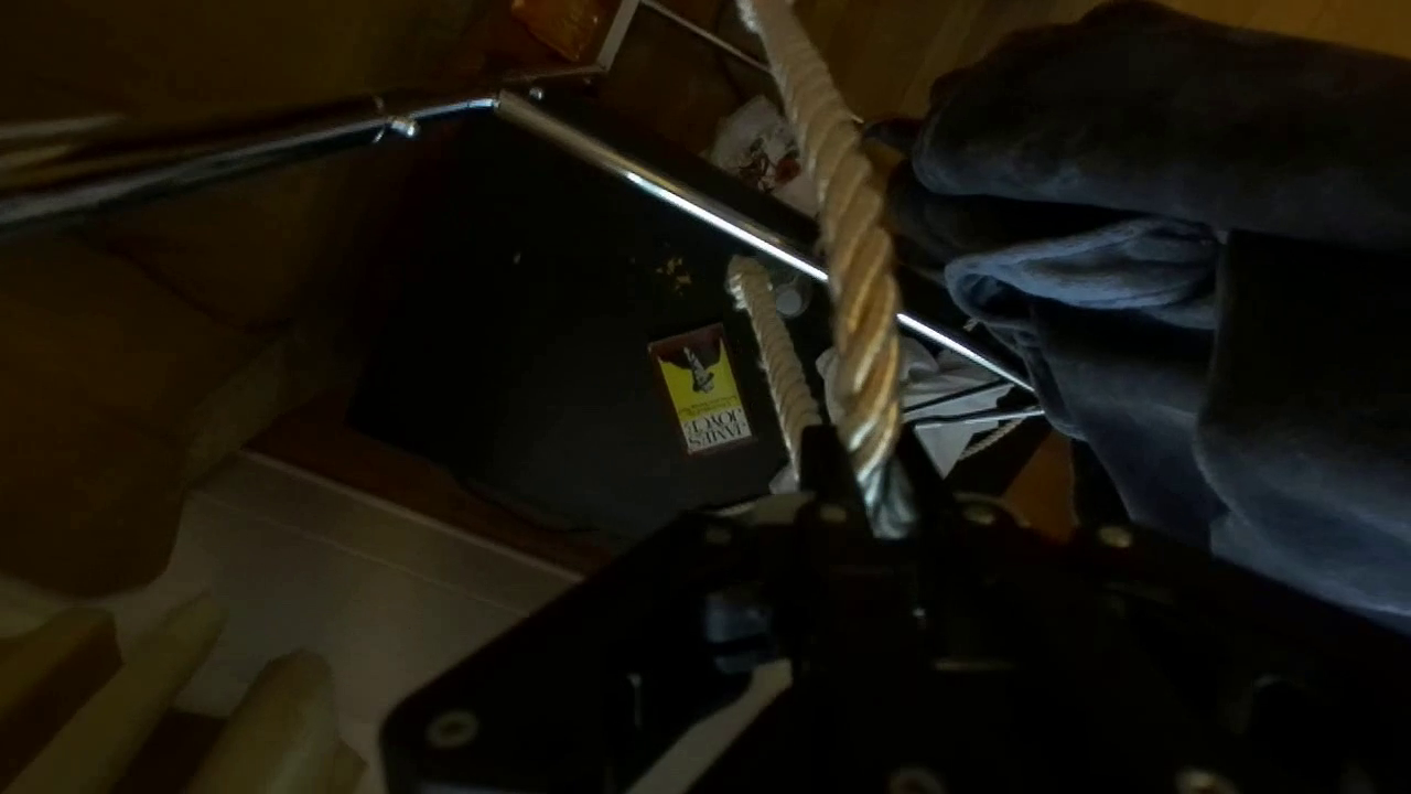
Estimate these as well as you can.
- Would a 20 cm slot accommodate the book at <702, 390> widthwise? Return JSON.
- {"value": true}
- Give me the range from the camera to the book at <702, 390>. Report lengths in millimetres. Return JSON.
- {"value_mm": 1157}
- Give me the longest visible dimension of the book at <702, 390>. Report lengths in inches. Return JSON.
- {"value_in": 7.1}
